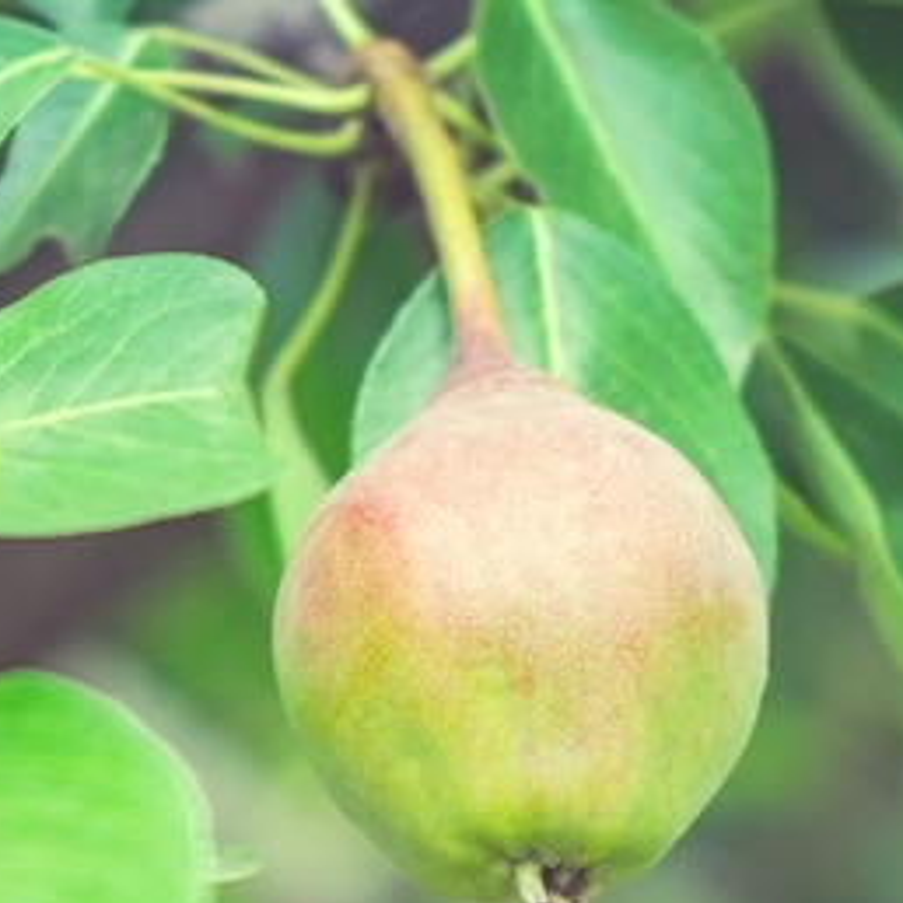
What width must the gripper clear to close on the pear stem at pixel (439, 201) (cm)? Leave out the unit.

0.5

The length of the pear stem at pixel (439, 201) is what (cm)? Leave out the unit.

3.6

